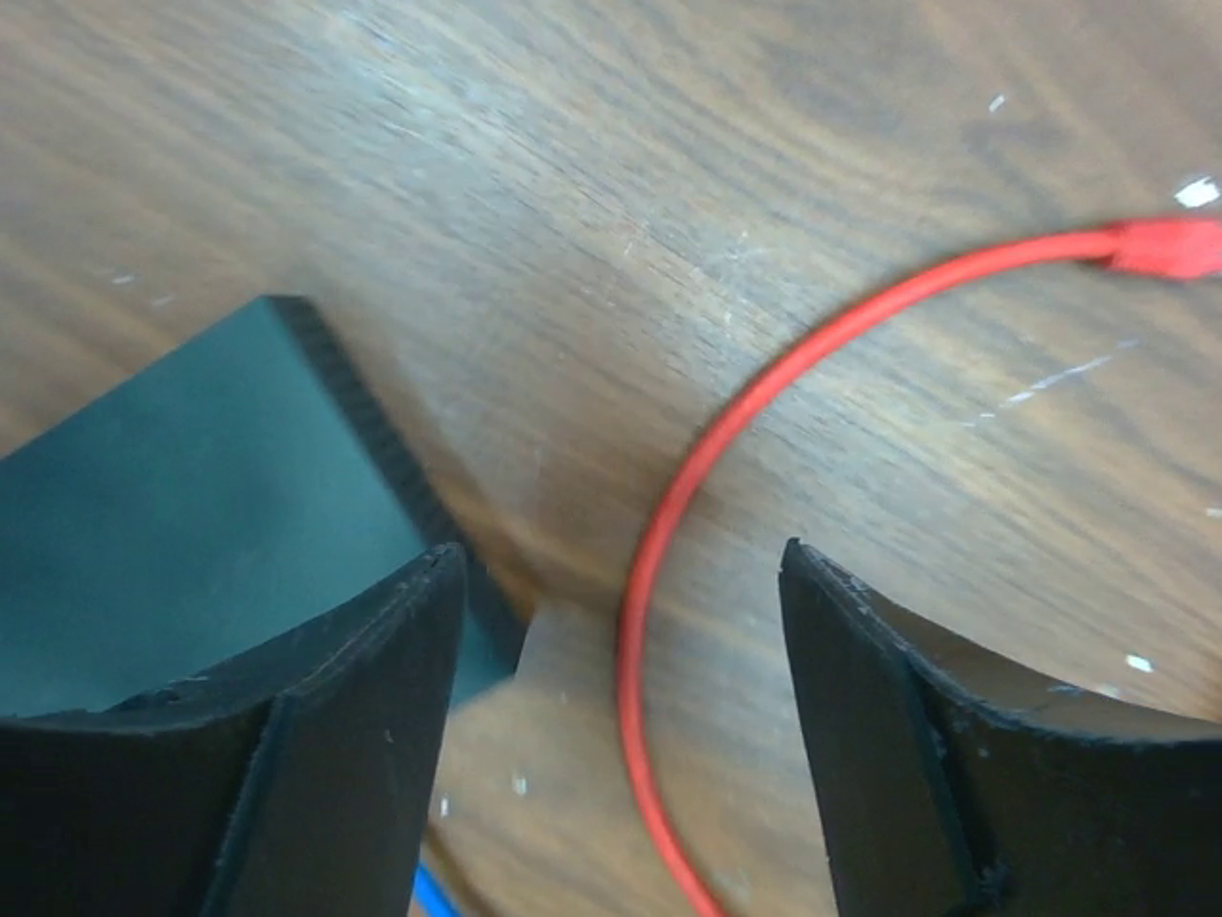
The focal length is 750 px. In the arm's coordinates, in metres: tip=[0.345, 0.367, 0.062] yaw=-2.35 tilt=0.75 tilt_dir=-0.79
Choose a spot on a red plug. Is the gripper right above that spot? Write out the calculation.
Red plug: pixel (1169, 247)
Spot straight below the gripper: (618, 520)
Error right in the image ~ 0.126 m
Error up in the image ~ 0.066 m
Image right, in the arm's axes = (cos(yaw), sin(yaw)) = (cos(-2.35), sin(-2.35)) = (-0.703, -0.711)
Image up, in the arm's axes = (-sin(yaw), cos(yaw)) = (0.711, -0.703)
Move = error right * image right + error up * image up = 0.126 * (-0.703, -0.711) + 0.066 * (0.711, -0.703) = (-0.042, -0.136) m
Goal = tip + move = (0.345, 0.367) + (-0.042, -0.136) = (0.303, 0.231) m
Distance to move = sqrt((-0.042)**2 + (-0.136)**2) = 0.142 m
Lined up (within 0.02 m)? 0.142 >= 0.02, so no
